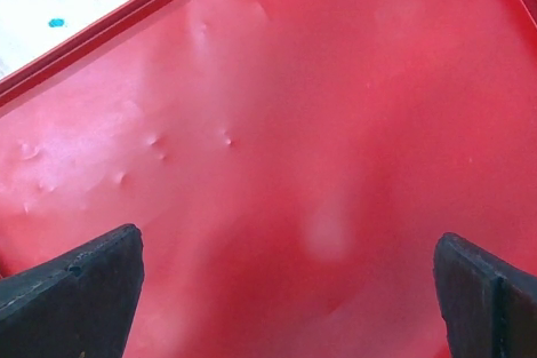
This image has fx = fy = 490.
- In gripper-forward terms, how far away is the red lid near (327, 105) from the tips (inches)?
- about 3 in
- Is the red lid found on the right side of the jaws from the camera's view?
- yep
